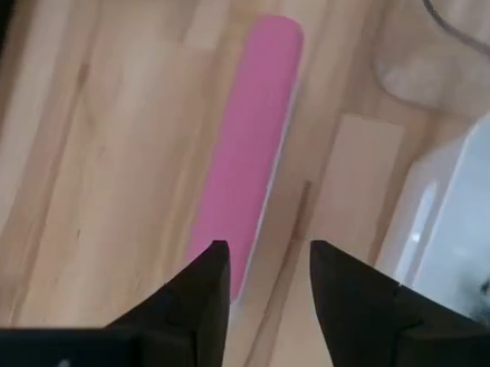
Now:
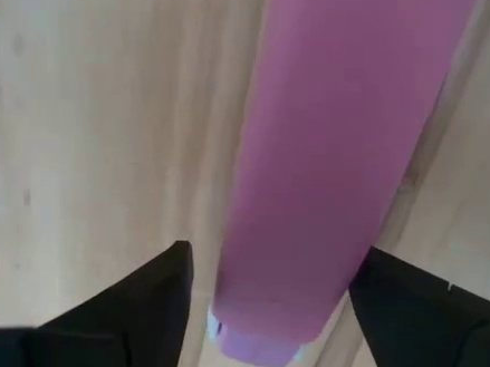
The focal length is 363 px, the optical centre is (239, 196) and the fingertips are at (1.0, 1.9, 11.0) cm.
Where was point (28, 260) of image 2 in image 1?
[65, 277]
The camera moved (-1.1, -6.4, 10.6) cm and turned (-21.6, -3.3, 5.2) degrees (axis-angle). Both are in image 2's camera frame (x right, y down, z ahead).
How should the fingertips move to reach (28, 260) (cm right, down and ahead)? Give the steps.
In image 1: (65, 277)
Lens distortion: small
With the camera's turn undone = (65, 277) rotated by (21.6, 3.3, -5.2) degrees = (95, 152)
Shift in y = 152 - 260 = -108 px
Pixels from centre = 152 - 196 = -44 px
Depth = (focal length · move down - pixels from centre · move ahead) / shift = (363 · (-6.4) - (-44) · 10.6) / (-108) = (-2323.2 - (-466.4)) / (-108) = -1856.8 / (-108) = 17.2 cm
Right of the camera ≈ -10.2 cm
Down from the camera ≈ 3.1 cm
Offset = (right, down, depth) - fingertips = (-10.2, 3.1, 17.2) - (1.0, 1.9, 11.0) = (-11.2, 1.2, 6.2) cm
If I closed now, would that point be between the fingertips? no
